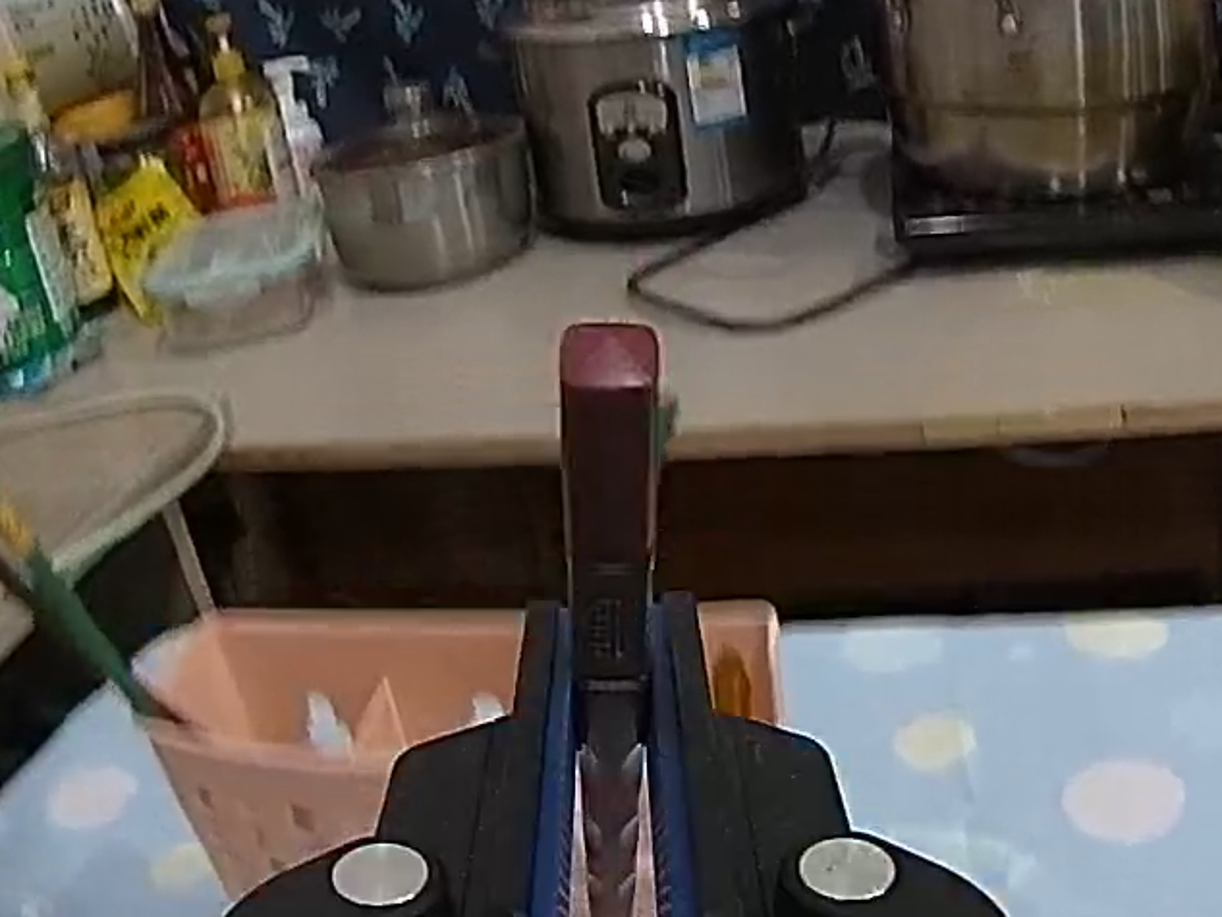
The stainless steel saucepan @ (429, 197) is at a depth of 37.4 inches.
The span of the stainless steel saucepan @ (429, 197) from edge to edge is 6.9 inches.
